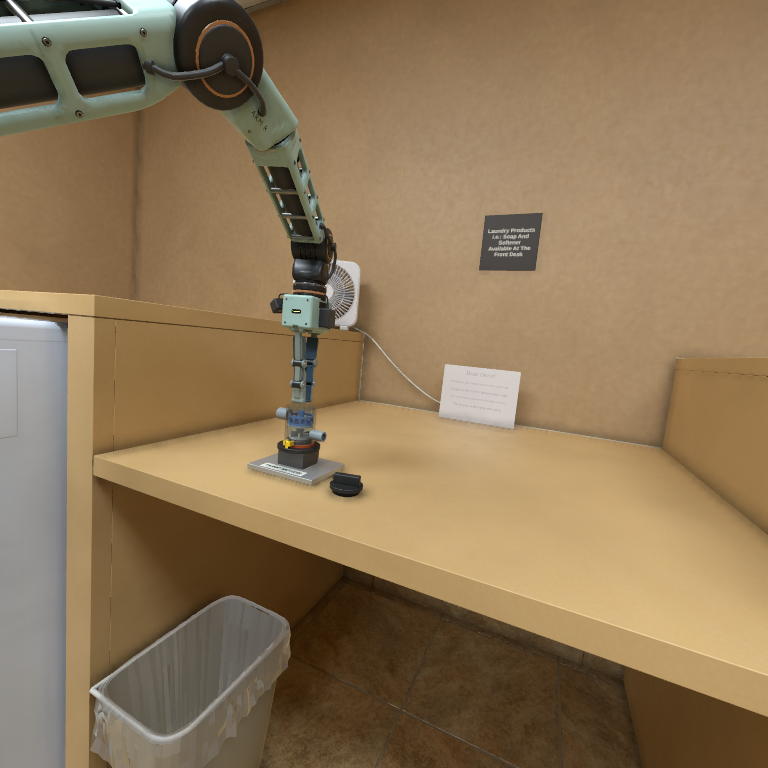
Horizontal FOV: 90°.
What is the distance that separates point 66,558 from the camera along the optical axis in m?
0.850

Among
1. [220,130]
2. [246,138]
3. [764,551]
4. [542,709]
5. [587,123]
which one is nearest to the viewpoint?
[246,138]

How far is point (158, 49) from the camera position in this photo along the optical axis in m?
0.335

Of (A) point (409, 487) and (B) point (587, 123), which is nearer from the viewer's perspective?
(A) point (409, 487)

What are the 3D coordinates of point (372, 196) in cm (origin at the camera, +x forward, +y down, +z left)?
(166.8, -82.1, 5.0)

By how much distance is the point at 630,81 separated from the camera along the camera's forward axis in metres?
1.271

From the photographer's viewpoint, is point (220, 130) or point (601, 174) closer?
point (601, 174)

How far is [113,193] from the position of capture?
7.091 ft

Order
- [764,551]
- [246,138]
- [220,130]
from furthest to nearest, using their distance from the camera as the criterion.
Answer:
[220,130] → [764,551] → [246,138]

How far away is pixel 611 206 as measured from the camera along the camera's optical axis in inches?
51.70

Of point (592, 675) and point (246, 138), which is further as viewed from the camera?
point (592, 675)

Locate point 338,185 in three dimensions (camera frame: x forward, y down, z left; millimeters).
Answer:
(1732, -903, 207)

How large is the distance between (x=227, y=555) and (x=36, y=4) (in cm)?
114.8

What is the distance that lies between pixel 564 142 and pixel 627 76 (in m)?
0.253

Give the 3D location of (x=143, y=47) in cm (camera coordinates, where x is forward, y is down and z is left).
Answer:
(32.7, -28.9, 20.6)

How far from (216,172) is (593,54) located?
175.7 centimetres

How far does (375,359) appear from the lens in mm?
1708

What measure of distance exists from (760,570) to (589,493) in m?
0.273

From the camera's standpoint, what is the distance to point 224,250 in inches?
79.85

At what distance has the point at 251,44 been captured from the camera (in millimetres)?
375

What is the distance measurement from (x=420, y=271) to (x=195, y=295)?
1.321m

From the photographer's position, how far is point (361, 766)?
101.8 centimetres

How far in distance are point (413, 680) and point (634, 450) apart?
1066mm
